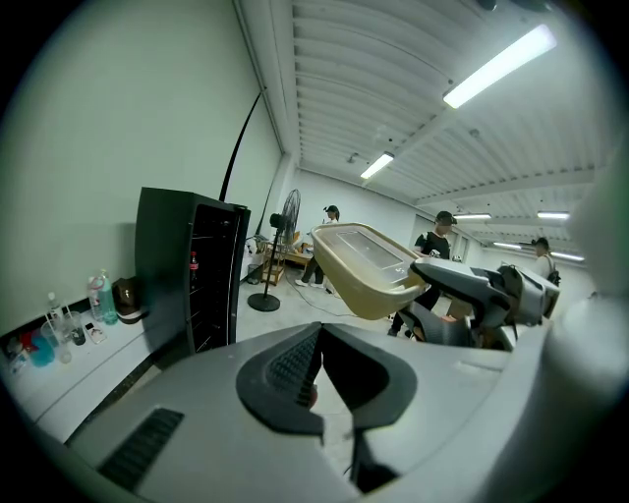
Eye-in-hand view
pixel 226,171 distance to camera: 1.3 m
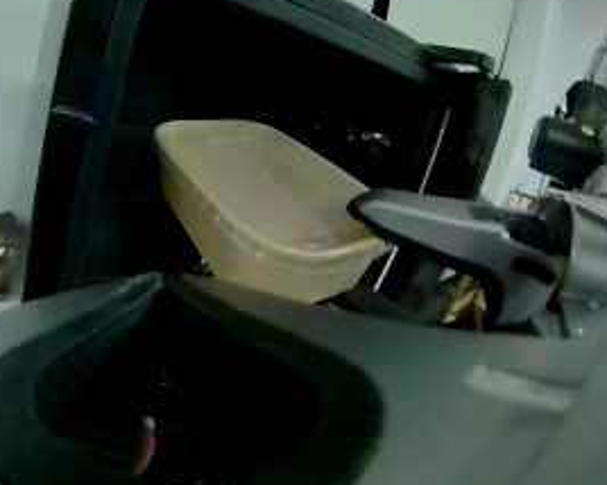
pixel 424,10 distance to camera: 1.3 m
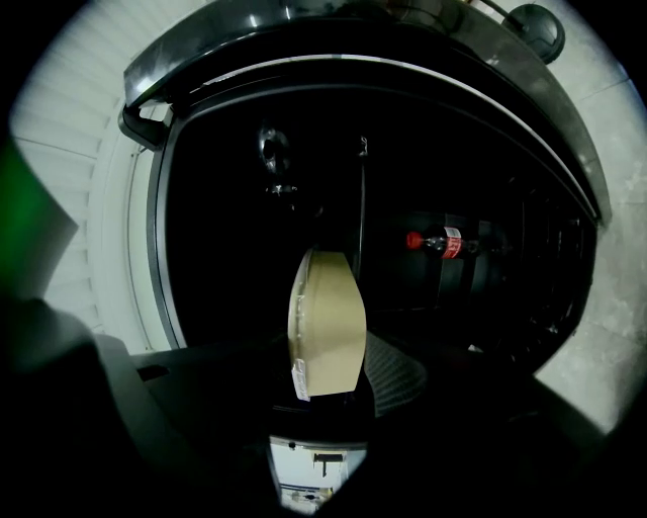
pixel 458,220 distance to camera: 0.3 m
